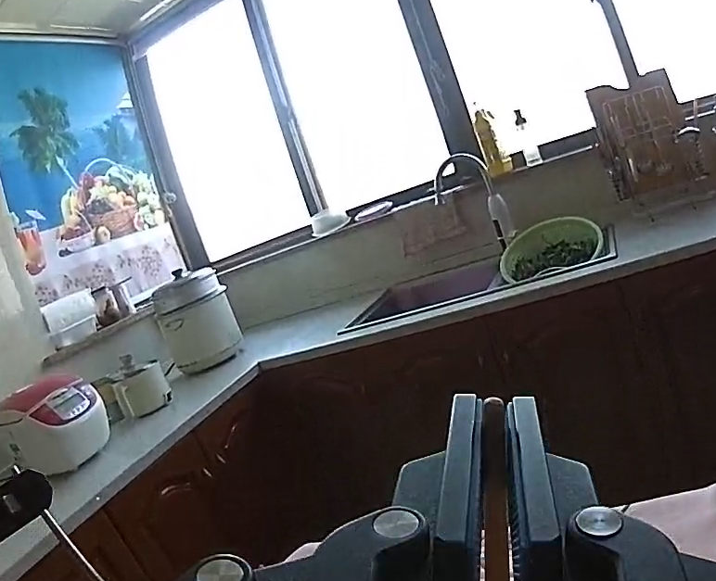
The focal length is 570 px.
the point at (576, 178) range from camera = 170.7 centimeters
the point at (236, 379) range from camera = 160.7 centimeters
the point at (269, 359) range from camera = 169.9 centimeters
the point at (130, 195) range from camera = 232.9 centimeters
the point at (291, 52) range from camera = 220.4 centimeters
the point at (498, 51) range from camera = 188.2 centimeters
